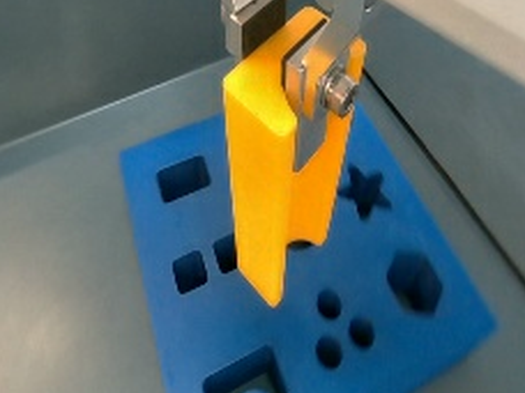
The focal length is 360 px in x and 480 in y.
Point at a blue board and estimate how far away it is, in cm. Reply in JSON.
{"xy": [367, 318], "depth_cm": 25.8}
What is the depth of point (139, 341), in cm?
29.5
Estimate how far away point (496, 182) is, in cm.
33.7
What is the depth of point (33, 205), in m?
0.352
